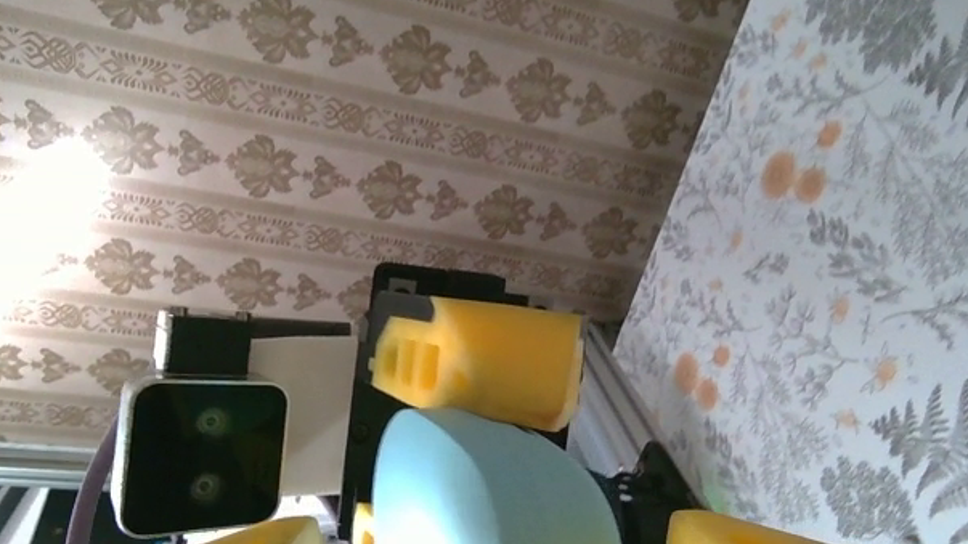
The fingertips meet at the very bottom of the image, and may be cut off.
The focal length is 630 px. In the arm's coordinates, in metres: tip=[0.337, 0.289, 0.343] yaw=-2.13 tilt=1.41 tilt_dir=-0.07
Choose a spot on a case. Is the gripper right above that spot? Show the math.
Case: pixel (484, 528)
Spot straight below the gripper: (502, 542)
Gap right in the image: about -0.002 m
Gap up in the image: about 0.003 m
Image right, in the arm's axes = (cos(yaw), sin(yaw)) = (cos(-2.13), sin(-2.13)) = (-0.531, -0.848)
Image up, in the arm's axes = (-sin(yaw), cos(yaw)) = (0.848, -0.531)
Move = gap right * image right + gap up * image up = -0.002 * (-0.531, -0.848) + 0.003 * (0.848, -0.531) = (0.004, 0.000) m
Target = tip + move = (0.337, 0.289) + (0.004, 0.000) = (0.341, 0.289) m
Distance to move = sqrt(0.004^2 + 0.000^2) = 0.004 m
Lined up (within 0.02 m)? 0.004 < 0.02, so yes
